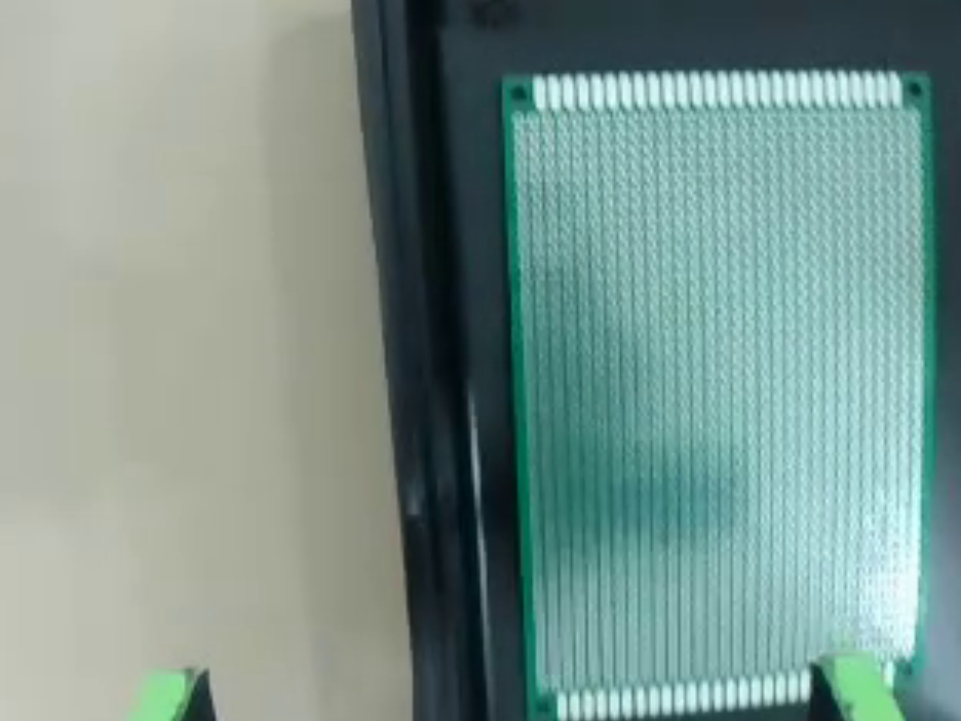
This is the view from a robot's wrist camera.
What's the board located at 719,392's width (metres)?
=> 0.080
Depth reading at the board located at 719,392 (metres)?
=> 0.200
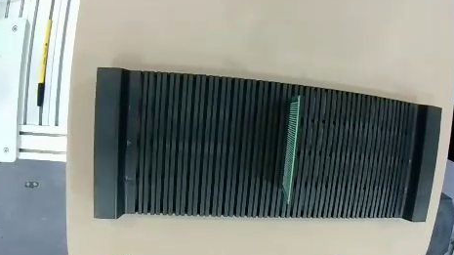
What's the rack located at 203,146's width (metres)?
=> 0.178
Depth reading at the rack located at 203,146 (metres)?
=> 0.432
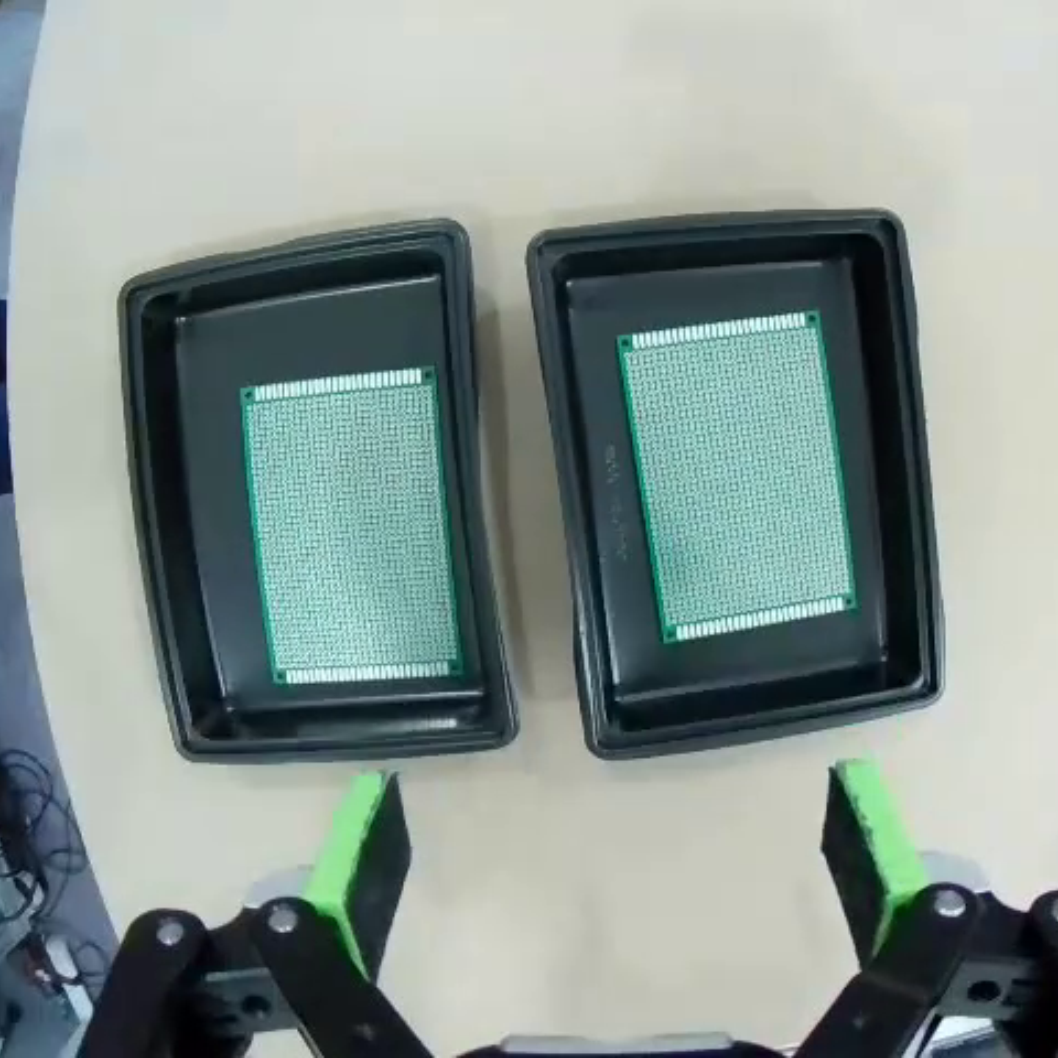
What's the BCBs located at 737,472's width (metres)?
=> 0.079
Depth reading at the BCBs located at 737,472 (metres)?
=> 0.302
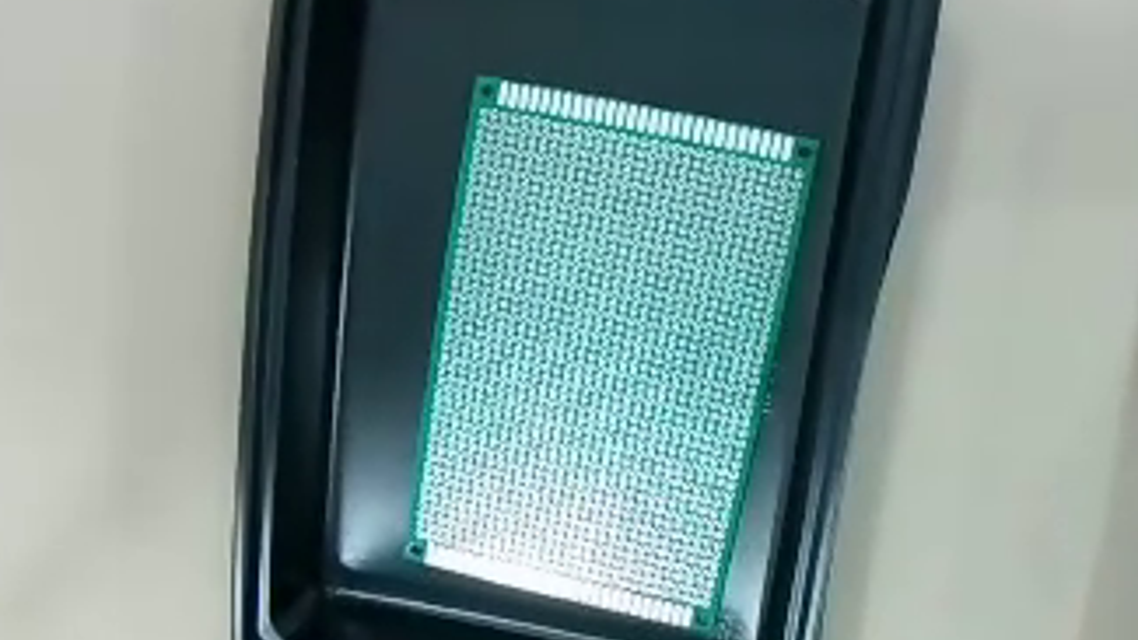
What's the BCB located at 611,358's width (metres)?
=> 0.079
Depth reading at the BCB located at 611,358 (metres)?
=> 0.288
